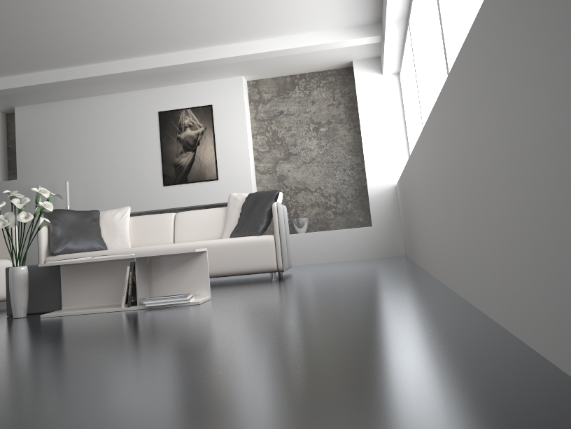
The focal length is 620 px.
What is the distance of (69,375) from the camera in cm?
177

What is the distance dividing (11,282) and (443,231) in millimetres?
2604

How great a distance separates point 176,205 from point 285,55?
252 cm

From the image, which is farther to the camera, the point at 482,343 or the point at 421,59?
the point at 421,59

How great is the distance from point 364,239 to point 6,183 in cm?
491

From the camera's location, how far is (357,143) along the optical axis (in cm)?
800

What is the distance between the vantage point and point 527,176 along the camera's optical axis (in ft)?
4.46

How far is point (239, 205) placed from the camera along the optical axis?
6022 millimetres

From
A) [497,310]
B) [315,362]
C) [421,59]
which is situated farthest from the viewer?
[421,59]

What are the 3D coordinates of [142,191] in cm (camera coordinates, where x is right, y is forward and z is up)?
(-189, 810, 31)

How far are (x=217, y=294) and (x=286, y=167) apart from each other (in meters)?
4.09

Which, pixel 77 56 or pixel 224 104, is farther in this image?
pixel 224 104

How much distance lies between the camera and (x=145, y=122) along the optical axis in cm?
813

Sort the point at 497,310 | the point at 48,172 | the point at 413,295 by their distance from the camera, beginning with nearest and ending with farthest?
1. the point at 497,310
2. the point at 413,295
3. the point at 48,172

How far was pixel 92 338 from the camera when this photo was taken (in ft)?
8.34

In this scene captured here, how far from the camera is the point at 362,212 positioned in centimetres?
797

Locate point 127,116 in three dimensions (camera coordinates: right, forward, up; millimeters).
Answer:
(-2125, 8158, 1311)

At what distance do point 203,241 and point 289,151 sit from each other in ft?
9.59

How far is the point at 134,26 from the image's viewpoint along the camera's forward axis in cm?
579

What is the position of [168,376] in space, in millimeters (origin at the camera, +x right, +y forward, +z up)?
(-300, 1630, -411)

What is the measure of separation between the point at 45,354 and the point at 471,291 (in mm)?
1595

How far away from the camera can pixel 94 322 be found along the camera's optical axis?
3142mm

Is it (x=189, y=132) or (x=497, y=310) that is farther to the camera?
(x=189, y=132)
